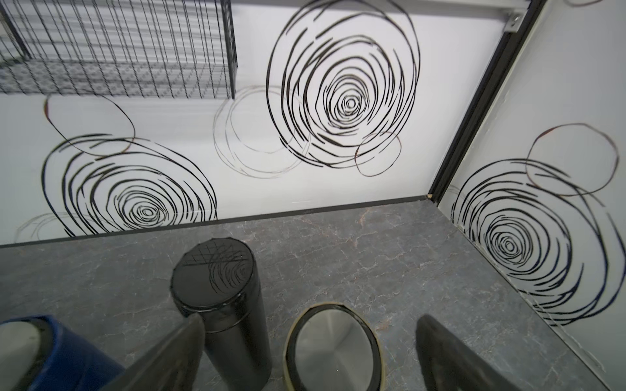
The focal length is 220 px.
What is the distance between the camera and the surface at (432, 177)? Roughly 632 millimetres from the viewpoint.
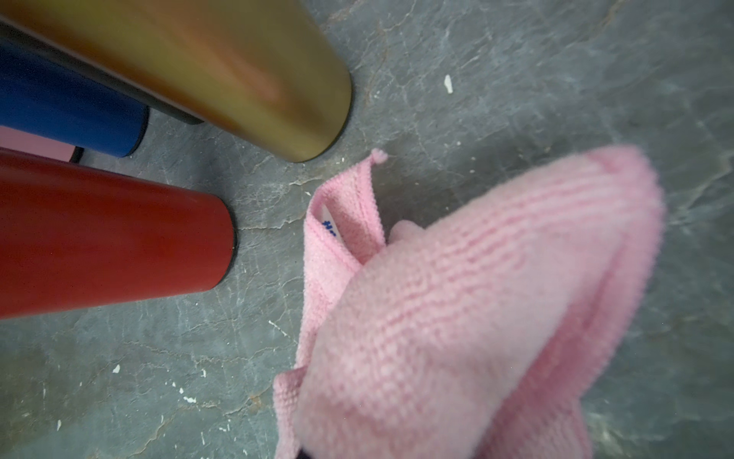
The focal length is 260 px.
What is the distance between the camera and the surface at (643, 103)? Roughly 93 millimetres from the viewpoint.
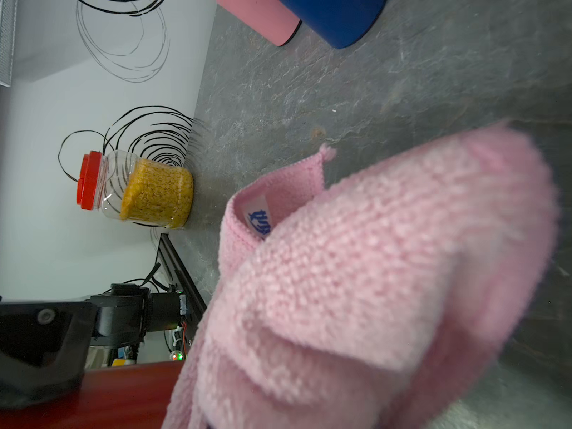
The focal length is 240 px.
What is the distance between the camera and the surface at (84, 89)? Roughly 516 millimetres from the viewpoint.
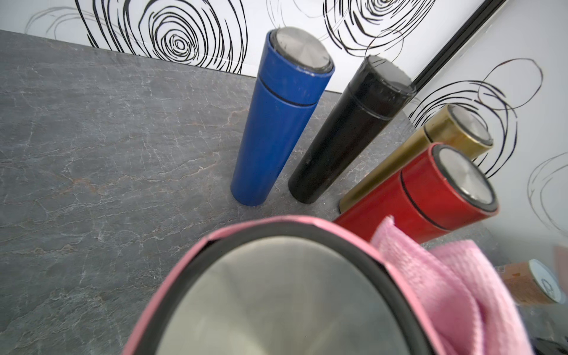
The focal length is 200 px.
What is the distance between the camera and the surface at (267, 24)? Roughly 468 millimetres from the viewpoint.
